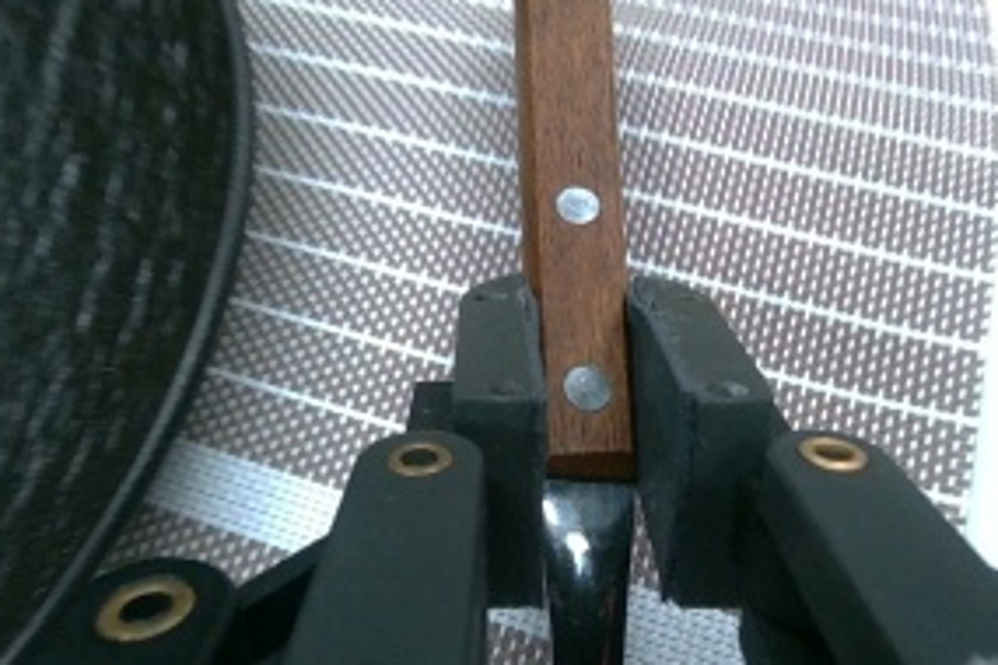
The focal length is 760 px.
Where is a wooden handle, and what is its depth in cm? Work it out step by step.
Position in the image: (572, 246)
Opposite edges: (528, 211), (623, 208)
Apparent size = √((623 − 528)² + (211 − 208)²) = 95 px
Real size ≈ 1.3 cm
Distance from the camera = focal length × real size / apparent size = 760 × 1.3 / 95 = 10.4 cm
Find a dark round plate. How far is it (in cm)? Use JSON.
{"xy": [15, 99], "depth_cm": 13.4}
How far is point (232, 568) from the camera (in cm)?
11.5
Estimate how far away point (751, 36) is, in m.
0.151
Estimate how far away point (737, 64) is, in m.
0.146
